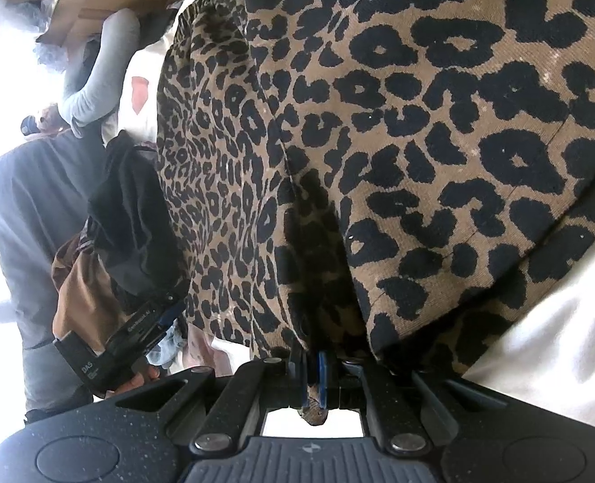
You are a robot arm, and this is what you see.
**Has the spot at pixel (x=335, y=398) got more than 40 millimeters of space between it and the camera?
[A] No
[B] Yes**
[B]

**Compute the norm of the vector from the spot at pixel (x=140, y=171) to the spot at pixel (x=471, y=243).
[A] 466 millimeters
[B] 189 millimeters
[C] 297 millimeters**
[A]

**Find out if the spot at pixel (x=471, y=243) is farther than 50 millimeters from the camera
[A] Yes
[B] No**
[A]

